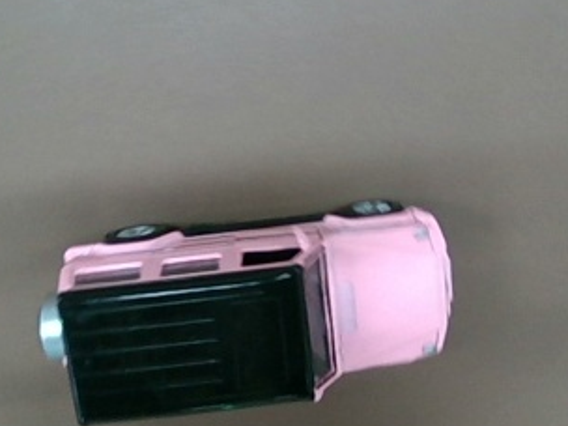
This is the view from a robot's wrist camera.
> Please determine how far apart the toy seen at (x=255, y=318) and the surface at (x=481, y=109) are. Answer in cm. Format: JSON
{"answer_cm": 11.0}
> Please determine how far apart the surface at (x=120, y=339) and the surface at (x=236, y=277) are. Answer in cm. Format: JSON
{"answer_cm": 3.7}
> Please determine how far apart the surface at (x=19, y=139) and the surface at (x=94, y=268) are. Answer in cm. Format: JSON
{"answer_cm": 6.3}
> Please determine how far apart the surface at (x=413, y=314) and the surface at (x=56, y=219) are. Answer in cm. Format: JSON
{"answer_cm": 12.5}
> how far away is the toy seen at (x=255, y=318) from the camera in this shot
Answer in cm. Format: JSON
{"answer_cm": 20.3}
